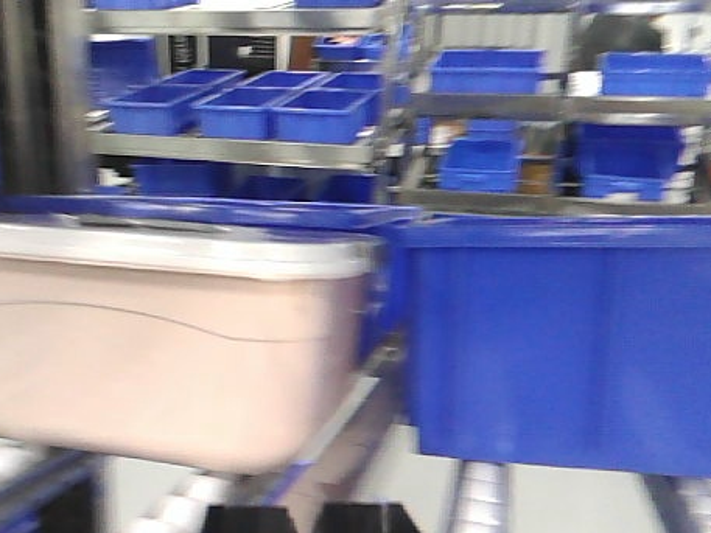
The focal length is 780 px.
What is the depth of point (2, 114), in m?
0.85
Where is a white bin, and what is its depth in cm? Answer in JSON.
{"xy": [182, 342], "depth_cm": 47.0}
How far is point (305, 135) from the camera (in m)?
2.10
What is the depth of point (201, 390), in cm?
47.6
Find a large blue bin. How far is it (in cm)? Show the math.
Position in the image: (598, 342)
Edge pixels: (597, 219), (597, 466)
Span in pixels = 466 - 219 = 247 px
Real span ≈ 16.7 cm
Distance = focal length × real span / span in pixels = 780 × 16.7 / 247 = 52.7 cm
